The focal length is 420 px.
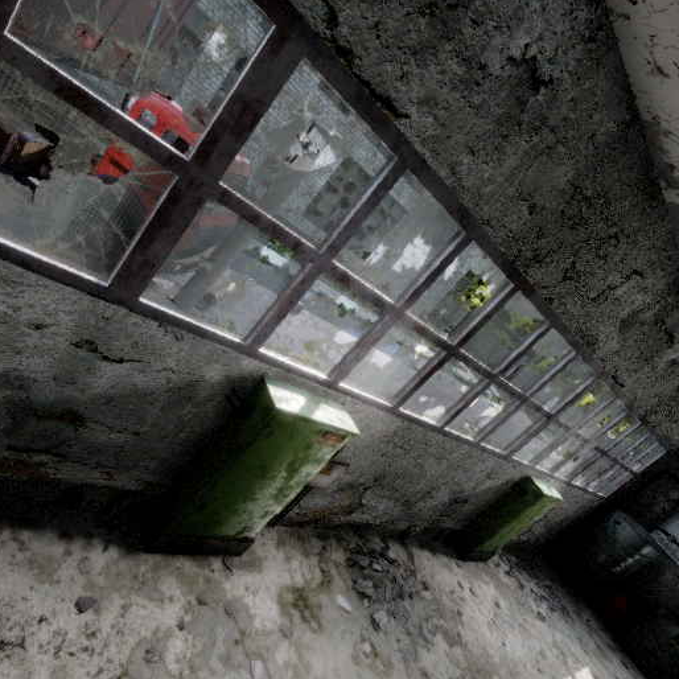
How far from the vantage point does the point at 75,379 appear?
11.8ft

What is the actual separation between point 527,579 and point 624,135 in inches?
447

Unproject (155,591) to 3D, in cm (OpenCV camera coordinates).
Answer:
(-203, 274, 452)

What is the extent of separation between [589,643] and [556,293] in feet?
35.4

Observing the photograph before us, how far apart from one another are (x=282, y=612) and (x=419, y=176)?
18.0 feet

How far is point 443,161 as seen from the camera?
3839 mm

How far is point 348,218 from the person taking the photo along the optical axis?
152 inches

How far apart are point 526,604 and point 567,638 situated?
4.36ft

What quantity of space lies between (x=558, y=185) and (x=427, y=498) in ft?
19.8

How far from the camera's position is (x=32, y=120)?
840cm

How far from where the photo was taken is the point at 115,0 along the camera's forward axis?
7670mm

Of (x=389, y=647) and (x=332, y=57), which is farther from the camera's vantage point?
(x=389, y=647)

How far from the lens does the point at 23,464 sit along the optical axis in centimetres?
389

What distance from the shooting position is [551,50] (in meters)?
3.63

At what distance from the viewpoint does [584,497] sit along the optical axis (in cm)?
1299

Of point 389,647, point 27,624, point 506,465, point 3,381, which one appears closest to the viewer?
point 3,381

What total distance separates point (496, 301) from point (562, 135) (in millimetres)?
1992

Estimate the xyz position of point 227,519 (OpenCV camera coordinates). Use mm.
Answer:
(-1374, 2188, 5089)

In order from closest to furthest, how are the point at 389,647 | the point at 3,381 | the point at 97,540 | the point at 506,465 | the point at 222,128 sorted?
the point at 222,128 < the point at 3,381 < the point at 97,540 < the point at 389,647 < the point at 506,465

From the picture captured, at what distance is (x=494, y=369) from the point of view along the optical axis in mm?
6657

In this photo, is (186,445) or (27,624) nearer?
(27,624)

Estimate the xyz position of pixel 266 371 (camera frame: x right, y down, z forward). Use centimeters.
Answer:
(-80, 34, 450)
